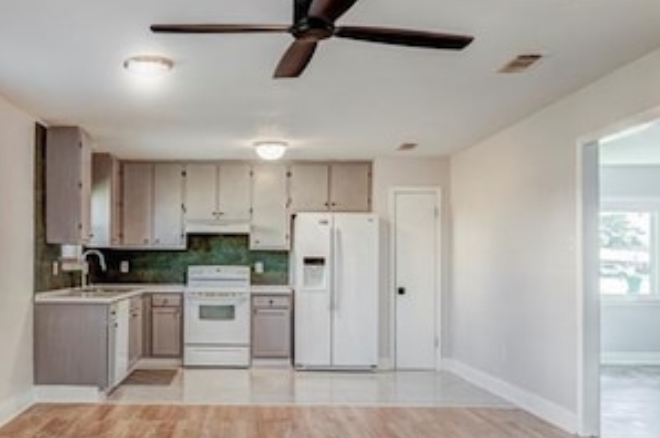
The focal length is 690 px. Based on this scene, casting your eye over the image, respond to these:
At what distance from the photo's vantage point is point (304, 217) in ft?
26.0

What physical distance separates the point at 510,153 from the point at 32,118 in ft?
13.8

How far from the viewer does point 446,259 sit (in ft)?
26.7

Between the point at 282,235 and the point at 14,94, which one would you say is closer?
the point at 14,94

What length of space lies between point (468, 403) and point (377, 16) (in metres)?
3.70

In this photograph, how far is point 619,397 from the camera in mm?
6677

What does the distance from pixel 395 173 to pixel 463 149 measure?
0.86 meters

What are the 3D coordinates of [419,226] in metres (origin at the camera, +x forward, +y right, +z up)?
(8.17, 0.98, -0.11)

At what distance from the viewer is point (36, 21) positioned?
135 inches

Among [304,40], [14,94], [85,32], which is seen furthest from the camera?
[14,94]

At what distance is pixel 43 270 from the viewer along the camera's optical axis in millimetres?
5879

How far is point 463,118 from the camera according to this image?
613cm

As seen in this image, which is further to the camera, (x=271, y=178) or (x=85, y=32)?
(x=271, y=178)

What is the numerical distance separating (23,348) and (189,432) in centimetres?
172

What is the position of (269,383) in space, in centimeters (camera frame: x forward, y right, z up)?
(680, -62, -166)

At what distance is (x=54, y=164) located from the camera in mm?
6007

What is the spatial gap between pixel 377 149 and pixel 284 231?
1495 mm

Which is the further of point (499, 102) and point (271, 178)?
point (271, 178)

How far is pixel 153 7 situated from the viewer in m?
3.31

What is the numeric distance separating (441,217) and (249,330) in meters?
2.55

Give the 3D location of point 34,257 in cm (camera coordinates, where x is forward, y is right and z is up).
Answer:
(566, -256, -33)

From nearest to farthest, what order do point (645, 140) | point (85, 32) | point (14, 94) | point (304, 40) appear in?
point (304, 40), point (85, 32), point (14, 94), point (645, 140)

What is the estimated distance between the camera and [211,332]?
25.6 ft
